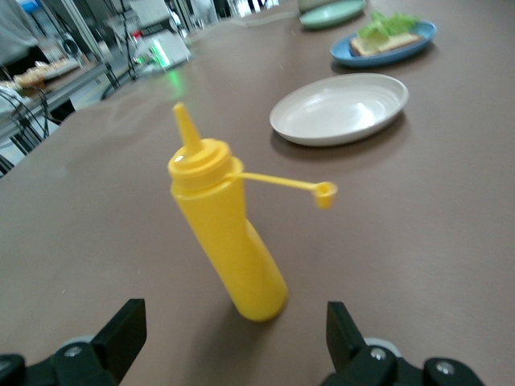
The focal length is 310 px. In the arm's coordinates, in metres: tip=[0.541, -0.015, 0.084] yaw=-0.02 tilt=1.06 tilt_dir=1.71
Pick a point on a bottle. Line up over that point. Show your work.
Bottle: at (229, 232)
Going straight down, the gripper lands at: (282, 379)
Error right in the image: about -0.005 m
Error up in the image: about 0.048 m
Image right, in the arm's axes = (cos(yaw), sin(yaw)) = (cos(-0.02), sin(-0.02)) = (1.000, -0.020)
Image up, in the arm's axes = (-sin(yaw), cos(yaw)) = (0.020, 1.000)
Move = error right * image right + error up * image up = -0.005 * (1.000, -0.020) + 0.048 * (0.020, 1.000) = (-0.004, 0.048) m
New position = tip + move = (0.541, -0.015) + (-0.004, 0.048) = (0.537, 0.033) m
Distance to move = sqrt((-0.004)^2 + 0.048^2) = 0.048 m
Lined up before moving (within 0.02 m)? 0.048 >= 0.02, so no
